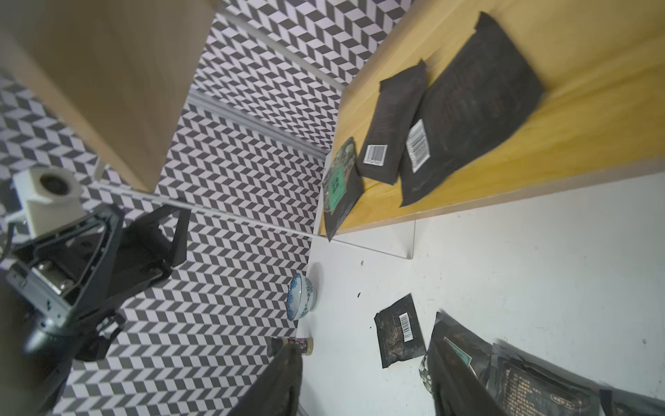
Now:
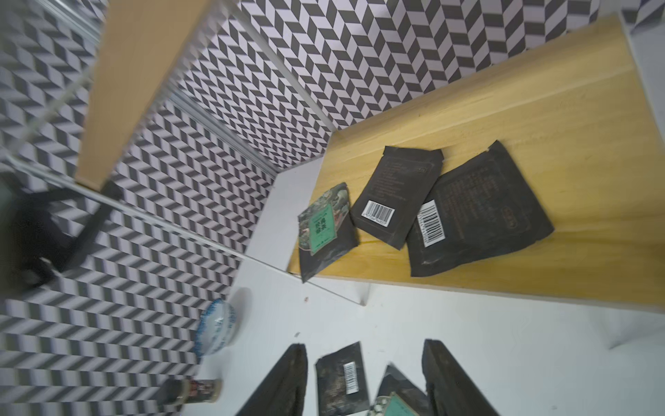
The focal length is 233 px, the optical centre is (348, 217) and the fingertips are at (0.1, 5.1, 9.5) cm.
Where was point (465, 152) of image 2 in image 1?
[453, 48]
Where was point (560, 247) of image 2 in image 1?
[558, 116]
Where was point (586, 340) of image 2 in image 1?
out of view
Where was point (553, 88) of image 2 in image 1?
out of view
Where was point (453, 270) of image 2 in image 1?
[439, 188]
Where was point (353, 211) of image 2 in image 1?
[358, 162]
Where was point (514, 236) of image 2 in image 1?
[500, 125]
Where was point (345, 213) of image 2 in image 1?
[351, 166]
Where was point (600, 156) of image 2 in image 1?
out of view
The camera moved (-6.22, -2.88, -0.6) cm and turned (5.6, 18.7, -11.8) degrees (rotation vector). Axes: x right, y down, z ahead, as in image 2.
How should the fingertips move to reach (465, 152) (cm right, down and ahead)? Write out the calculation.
Same point in image 1: (453, 48)
Lens distortion: small
Without the rotation = (453, 48) rotated by (-5.6, -18.7, 11.8) degrees = (392, 108)
Disparity in x = 392 - 465 = -73 px
Pixels from centre = 392 - 348 = 44 px
Depth = (focal length · move right - pixels from centre · move ahead) / disparity = (233 · (-6.22) - 44 · (-0.6)) / (-73) = (-1449.26 - (-26.4)) / (-73) = -1422.86 / (-73) = 19.5 cm
Right of the camera ≈ 9.7 cm
Down from the camera ≈ -5.1 cm
Offset = (right, down, depth) - fingertips = (9.7, -5.1, 19.5) - (0.1, 5.1, 9.5) = (9.6, -10.2, 10.0) cm
Is that point where the fingertips would close? no
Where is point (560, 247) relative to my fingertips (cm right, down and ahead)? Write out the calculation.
Same point in image 1: (558, 116)
Lens distortion: small
Without the rotation = (558, 116) rotated by (-5.6, -18.7, 11.8) degrees = (455, 187)
Disparity in x = 455 - 560 = -105 px
Pixels from centre = 455 - 348 = 107 px
Depth = (focal length · move right - pixels from centre · move ahead) / disparity = (233 · (-6.22) - 107 · (-0.6)) / (-105) = (-1449.26 - (-64.2)) / (-105) = -1385.06 / (-105) = 13.2 cm
Right of the camera ≈ 11.9 cm
Down from the camera ≈ 1.5 cm
Offset = (right, down, depth) - fingertips = (11.9, 1.5, 13.2) - (0.1, 5.1, 9.5) = (11.8, -3.6, 3.7) cm
Is that point where the fingertips would close? no
